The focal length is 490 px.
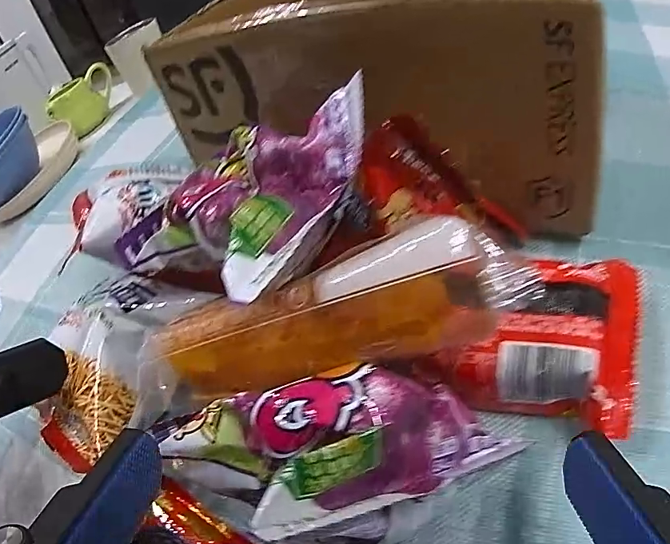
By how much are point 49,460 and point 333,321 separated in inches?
7.46

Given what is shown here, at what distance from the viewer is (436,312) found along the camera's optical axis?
130 millimetres

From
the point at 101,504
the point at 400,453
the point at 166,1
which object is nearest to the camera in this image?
the point at 101,504

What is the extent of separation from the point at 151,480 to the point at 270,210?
88mm

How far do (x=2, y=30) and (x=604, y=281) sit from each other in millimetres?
4233

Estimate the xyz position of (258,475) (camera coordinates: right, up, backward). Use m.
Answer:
(-0.024, -0.061, -0.138)

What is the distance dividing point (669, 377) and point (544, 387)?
0.199 feet

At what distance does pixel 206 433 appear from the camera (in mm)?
143

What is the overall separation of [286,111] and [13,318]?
10.57 inches

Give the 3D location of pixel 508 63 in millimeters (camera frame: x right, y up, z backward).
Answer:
(62, 77, -161)

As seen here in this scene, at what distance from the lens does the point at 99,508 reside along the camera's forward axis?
7.9 centimetres

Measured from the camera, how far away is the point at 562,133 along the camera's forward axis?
0.563 feet

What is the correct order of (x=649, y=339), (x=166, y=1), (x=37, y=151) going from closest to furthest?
(x=649, y=339) → (x=37, y=151) → (x=166, y=1)

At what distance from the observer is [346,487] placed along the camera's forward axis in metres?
0.123

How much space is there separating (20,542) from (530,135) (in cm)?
20.2

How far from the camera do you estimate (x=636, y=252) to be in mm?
199

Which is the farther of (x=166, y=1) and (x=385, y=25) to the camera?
(x=166, y=1)

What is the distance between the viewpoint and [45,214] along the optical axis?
42.1cm

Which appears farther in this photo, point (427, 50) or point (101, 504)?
point (427, 50)

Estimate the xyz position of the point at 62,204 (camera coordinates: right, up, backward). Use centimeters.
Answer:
(-26.3, 6.7, -42.0)

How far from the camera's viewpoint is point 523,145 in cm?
18.3

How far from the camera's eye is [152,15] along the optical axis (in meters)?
2.391

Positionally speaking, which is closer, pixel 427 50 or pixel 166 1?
pixel 427 50
